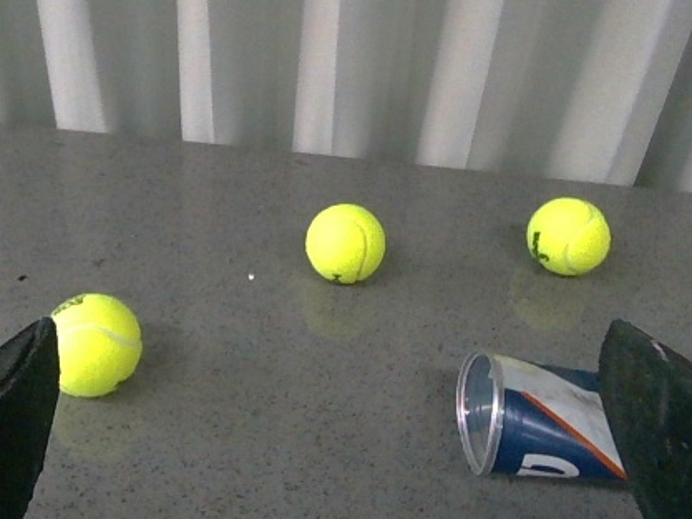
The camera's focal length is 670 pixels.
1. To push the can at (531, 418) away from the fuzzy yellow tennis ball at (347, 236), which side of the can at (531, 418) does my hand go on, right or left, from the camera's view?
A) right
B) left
B)
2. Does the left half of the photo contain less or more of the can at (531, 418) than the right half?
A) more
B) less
B)
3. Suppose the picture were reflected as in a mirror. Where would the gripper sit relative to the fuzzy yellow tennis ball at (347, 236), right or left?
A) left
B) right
B)
